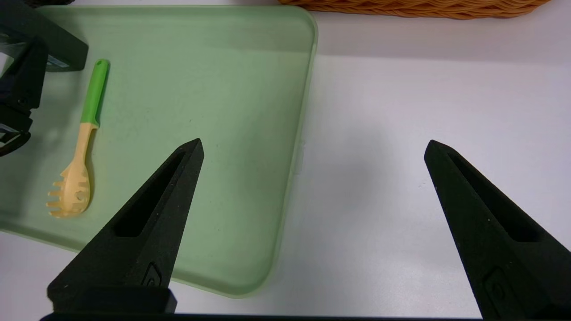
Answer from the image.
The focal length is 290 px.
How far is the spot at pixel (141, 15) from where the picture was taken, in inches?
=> 13.1 inches
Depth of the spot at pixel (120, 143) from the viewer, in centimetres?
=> 30.1 centimetres
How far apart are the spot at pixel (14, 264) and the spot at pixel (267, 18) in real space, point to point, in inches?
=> 14.5 inches
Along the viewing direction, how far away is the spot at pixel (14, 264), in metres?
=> 0.303 metres
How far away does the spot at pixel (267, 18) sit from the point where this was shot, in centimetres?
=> 29.0 centimetres
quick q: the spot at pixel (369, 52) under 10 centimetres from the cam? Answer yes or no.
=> No
